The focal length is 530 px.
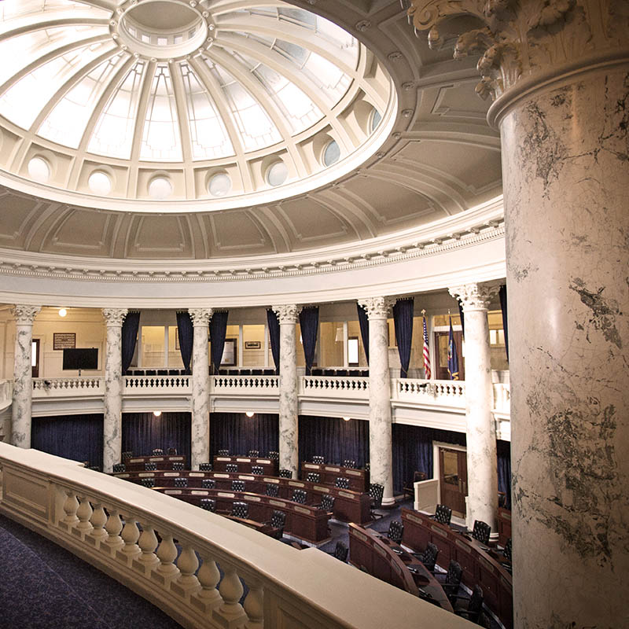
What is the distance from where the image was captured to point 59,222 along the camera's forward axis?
50.5ft

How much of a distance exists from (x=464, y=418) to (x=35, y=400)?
12671mm

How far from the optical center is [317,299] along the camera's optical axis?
16062 mm

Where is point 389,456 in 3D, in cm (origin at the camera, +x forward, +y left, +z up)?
(1455, -205, -387)

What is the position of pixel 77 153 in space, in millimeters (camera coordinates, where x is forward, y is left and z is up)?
(14242, 6332, 4295)

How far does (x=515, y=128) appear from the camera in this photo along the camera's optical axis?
2473 mm

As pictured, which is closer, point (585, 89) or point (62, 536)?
point (585, 89)

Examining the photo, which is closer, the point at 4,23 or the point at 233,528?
the point at 233,528

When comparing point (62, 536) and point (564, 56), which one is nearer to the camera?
point (564, 56)

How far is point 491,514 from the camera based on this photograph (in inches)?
464

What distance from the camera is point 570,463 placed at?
2.12 metres

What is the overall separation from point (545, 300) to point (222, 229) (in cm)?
1492

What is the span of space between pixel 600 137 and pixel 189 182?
1424cm

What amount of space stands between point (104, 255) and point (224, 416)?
6.97m

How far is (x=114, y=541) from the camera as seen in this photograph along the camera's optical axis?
398cm

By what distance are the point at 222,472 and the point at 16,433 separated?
612 cm

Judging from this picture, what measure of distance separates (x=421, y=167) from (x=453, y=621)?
10243mm

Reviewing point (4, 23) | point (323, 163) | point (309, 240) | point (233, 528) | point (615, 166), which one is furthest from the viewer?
point (309, 240)

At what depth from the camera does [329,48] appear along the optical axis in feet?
34.5

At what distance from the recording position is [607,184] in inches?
84.2

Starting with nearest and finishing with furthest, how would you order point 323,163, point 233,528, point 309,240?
point 233,528 → point 323,163 → point 309,240

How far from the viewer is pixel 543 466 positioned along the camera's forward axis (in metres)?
2.20

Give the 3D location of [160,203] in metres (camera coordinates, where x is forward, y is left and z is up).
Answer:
(15.11, 4.36, 3.15)
